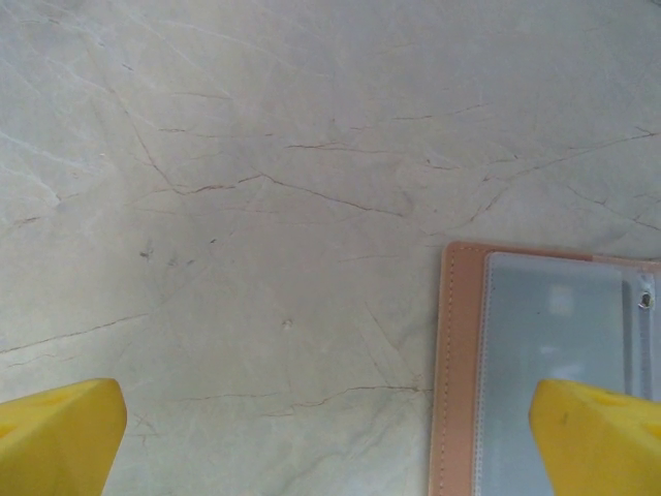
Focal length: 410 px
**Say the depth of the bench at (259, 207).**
0.164 m

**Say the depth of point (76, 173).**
0.164 m

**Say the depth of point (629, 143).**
0.171 m

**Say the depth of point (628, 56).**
0.178 m

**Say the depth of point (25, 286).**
0.157 m

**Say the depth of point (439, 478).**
0.148 m

